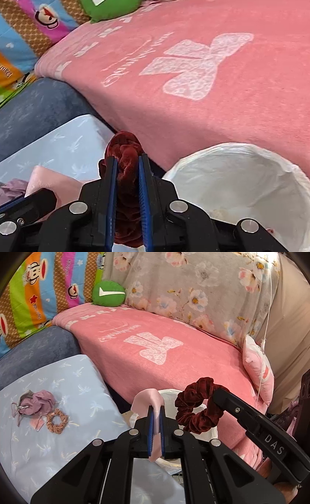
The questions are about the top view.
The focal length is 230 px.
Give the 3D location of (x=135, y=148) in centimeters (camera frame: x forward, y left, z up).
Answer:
(13.1, 1.1, -1.3)

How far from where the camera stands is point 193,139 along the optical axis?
1.396 ft

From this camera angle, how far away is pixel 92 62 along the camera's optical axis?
76.6cm

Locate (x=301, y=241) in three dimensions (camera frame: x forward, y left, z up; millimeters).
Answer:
(220, -190, -148)

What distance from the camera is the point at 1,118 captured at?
902 mm

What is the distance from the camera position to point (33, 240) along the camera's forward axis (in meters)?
0.065

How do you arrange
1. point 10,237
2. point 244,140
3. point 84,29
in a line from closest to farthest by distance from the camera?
point 10,237
point 244,140
point 84,29

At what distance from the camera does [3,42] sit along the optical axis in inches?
34.76

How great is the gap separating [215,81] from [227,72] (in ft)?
0.124

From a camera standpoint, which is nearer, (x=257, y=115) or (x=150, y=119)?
(x=257, y=115)

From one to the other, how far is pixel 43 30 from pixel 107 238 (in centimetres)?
123.8

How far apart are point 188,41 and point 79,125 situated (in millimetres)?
382

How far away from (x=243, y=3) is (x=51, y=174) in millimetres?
795

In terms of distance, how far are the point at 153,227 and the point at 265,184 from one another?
0.347m

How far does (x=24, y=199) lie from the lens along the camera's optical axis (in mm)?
130

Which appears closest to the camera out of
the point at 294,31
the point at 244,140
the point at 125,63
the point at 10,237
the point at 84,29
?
the point at 10,237

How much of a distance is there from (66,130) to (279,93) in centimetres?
52.1

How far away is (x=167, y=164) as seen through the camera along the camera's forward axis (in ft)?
1.894

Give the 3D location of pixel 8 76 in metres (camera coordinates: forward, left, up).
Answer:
(0.966, 0.737, 0.244)

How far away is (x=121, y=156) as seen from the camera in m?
0.126

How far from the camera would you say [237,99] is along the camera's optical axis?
15.23 inches

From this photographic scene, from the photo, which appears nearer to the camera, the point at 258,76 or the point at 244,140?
the point at 244,140

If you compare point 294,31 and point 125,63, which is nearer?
point 294,31
